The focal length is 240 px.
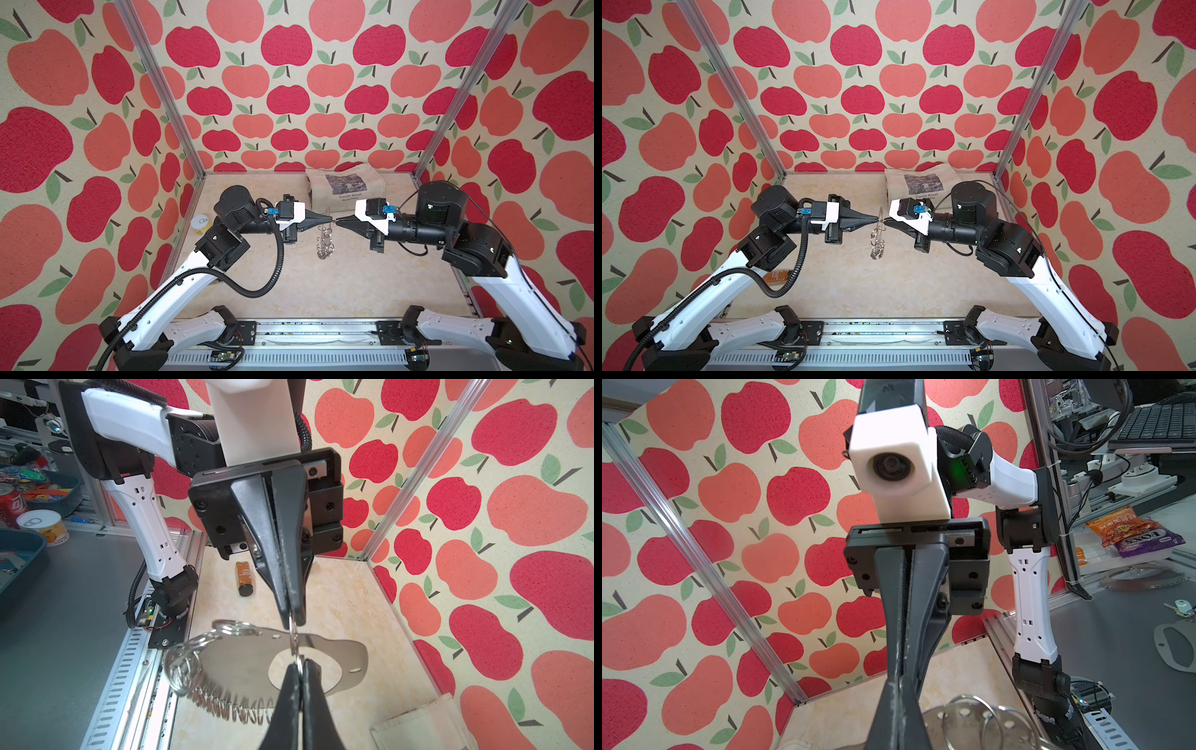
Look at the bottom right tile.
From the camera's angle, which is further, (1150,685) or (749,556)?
(749,556)

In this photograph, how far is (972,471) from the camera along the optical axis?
0.265 meters

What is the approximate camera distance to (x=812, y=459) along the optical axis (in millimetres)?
627

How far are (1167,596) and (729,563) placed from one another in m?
1.210

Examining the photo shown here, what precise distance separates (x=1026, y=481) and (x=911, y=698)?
1.349 feet

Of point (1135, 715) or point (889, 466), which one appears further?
point (1135, 715)

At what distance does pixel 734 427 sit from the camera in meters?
0.600

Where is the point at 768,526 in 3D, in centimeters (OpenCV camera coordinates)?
(-38.7, -10.6, 69.7)

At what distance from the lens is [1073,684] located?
529 mm

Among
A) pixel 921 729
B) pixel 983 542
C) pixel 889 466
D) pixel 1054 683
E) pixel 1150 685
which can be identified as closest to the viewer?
pixel 921 729

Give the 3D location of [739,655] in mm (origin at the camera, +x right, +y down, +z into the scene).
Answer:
(-506, 269, 767)

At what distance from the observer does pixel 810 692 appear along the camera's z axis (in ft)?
3.033

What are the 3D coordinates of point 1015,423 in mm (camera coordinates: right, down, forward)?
(303, -346, 605)

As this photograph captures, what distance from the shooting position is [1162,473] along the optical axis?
0.995m

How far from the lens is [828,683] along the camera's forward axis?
907mm

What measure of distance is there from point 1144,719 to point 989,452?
53.1 centimetres

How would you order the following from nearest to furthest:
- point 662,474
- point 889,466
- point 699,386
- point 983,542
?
point 889,466
point 983,542
point 699,386
point 662,474

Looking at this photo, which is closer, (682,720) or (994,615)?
(682,720)

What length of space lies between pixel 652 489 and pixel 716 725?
623mm

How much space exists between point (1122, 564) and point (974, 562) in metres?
0.842

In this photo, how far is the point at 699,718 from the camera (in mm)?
614

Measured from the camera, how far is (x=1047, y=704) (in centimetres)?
47.4

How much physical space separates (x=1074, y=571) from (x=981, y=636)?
338mm
